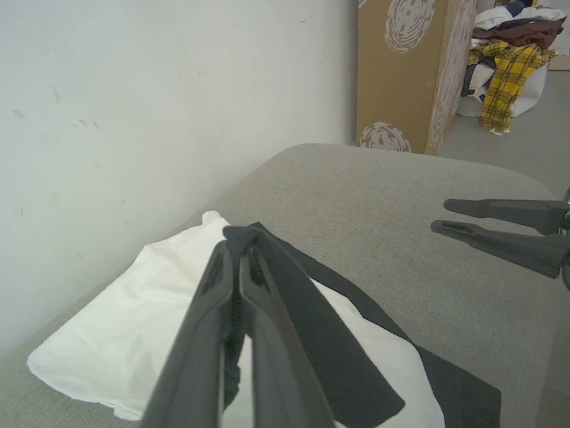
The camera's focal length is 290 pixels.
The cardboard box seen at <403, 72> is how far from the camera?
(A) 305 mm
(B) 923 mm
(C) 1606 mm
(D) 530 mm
(B) 923 mm
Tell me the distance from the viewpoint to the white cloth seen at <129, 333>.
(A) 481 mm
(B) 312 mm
(B) 312 mm
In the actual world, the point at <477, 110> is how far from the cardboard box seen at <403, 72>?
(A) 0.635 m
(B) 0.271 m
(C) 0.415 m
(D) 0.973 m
(A) 0.635 m
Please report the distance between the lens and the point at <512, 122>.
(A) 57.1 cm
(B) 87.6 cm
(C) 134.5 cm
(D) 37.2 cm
(C) 134.5 cm
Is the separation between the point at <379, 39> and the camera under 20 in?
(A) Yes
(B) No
(B) No
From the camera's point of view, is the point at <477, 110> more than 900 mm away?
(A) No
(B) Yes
(B) Yes
